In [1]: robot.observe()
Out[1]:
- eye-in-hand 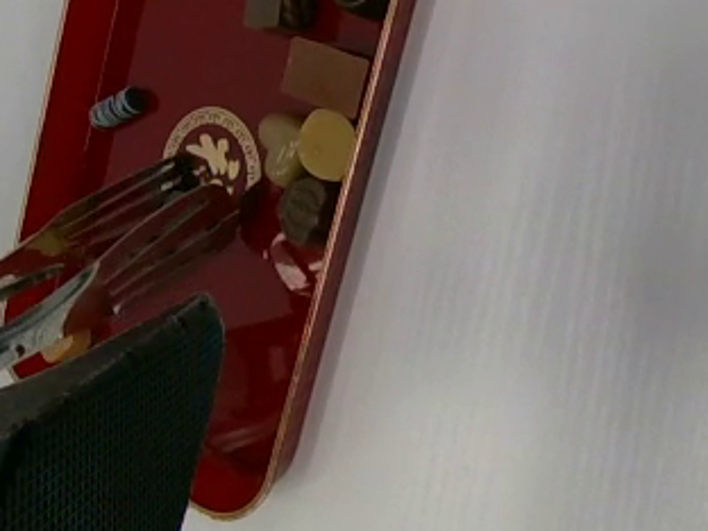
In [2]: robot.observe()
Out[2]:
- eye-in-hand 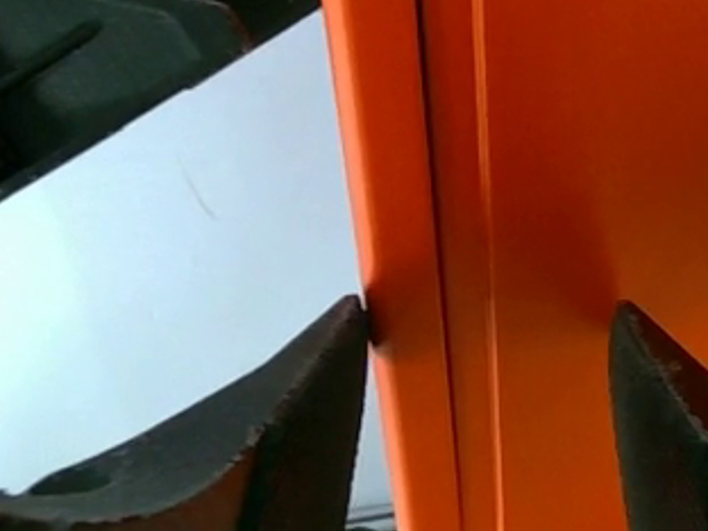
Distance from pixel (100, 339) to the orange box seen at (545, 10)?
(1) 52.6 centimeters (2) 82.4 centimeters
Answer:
(2) 82.4 centimeters
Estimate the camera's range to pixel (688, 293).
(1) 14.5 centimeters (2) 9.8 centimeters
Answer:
(1) 14.5 centimeters
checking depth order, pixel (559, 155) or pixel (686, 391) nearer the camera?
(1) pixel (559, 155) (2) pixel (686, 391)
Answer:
(2) pixel (686, 391)
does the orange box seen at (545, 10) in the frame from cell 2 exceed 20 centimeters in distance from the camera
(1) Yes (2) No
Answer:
(2) No
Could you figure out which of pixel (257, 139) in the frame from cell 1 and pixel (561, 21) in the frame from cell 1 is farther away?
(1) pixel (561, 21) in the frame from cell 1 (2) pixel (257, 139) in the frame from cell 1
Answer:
(2) pixel (257, 139) in the frame from cell 1
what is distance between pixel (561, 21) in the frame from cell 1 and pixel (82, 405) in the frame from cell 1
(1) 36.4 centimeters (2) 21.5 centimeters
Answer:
(2) 21.5 centimeters
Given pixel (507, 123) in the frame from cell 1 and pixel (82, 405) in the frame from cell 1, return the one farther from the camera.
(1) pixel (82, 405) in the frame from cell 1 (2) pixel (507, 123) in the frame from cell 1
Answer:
(2) pixel (507, 123) in the frame from cell 1
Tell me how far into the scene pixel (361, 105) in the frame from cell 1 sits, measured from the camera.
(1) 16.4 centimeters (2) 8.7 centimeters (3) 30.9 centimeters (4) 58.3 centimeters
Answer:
(3) 30.9 centimeters
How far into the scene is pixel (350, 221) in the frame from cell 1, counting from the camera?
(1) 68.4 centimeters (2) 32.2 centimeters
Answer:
(2) 32.2 centimeters
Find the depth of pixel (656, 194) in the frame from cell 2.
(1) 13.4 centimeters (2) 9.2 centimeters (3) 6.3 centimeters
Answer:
(1) 13.4 centimeters
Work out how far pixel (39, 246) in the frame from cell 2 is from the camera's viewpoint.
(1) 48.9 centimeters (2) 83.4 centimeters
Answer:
(2) 83.4 centimeters
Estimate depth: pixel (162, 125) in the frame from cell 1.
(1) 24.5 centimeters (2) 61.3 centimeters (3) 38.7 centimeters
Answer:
(3) 38.7 centimeters
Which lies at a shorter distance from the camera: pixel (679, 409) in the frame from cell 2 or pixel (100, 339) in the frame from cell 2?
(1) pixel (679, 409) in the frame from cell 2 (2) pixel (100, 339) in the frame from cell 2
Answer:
(1) pixel (679, 409) in the frame from cell 2
